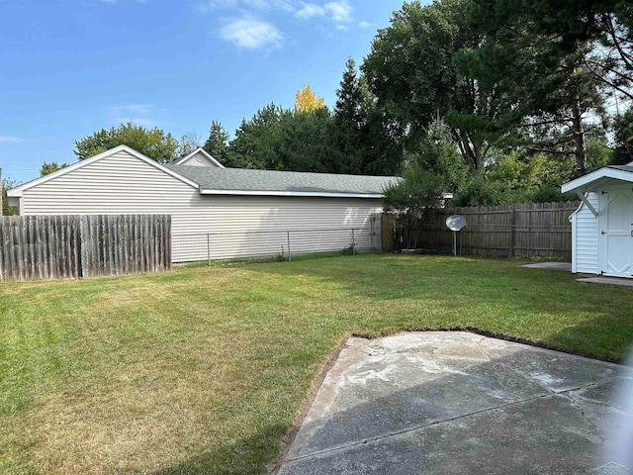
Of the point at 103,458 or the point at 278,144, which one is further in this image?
the point at 278,144

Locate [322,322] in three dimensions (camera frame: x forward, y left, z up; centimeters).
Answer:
(538, -8, -111)

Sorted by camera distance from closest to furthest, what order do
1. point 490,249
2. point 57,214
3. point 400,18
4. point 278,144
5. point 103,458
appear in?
point 103,458 < point 57,214 < point 490,249 < point 400,18 < point 278,144

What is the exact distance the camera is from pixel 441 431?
2666 mm

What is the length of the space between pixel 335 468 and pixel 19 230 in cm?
1048

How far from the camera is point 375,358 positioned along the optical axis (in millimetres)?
4098

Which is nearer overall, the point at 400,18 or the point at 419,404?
the point at 419,404

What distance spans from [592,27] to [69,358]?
40.6ft

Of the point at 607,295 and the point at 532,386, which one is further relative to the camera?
the point at 607,295

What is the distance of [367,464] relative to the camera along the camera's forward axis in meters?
2.33

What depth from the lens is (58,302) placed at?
280 inches

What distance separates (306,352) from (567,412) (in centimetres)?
229

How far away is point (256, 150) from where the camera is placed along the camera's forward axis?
3950cm

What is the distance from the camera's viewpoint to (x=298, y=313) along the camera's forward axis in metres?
5.92

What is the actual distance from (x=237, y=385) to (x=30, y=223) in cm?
911

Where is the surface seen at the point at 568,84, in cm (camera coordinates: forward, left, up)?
(1320, -810, 492)

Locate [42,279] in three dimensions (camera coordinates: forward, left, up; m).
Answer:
(10.04, 6.72, -1.03)

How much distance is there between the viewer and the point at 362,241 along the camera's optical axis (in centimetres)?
1791

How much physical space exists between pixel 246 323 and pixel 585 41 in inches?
428

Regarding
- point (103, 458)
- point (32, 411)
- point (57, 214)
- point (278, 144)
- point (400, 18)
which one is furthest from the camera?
point (278, 144)

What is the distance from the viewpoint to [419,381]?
3531 millimetres

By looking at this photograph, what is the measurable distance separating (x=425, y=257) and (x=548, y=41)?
280 inches

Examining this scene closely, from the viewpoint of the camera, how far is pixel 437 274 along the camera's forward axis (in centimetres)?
949
